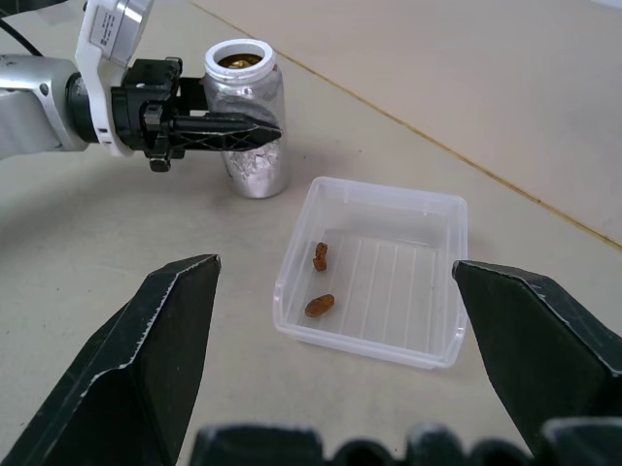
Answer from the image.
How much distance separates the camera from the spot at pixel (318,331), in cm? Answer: about 23.7 cm
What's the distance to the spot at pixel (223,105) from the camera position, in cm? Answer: about 27.2 cm
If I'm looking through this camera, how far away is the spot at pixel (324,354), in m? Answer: about 0.242 m
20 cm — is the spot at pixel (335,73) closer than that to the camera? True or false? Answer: false
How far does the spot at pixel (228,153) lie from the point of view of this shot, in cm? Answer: about 29.9 cm
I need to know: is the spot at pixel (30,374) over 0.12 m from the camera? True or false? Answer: true
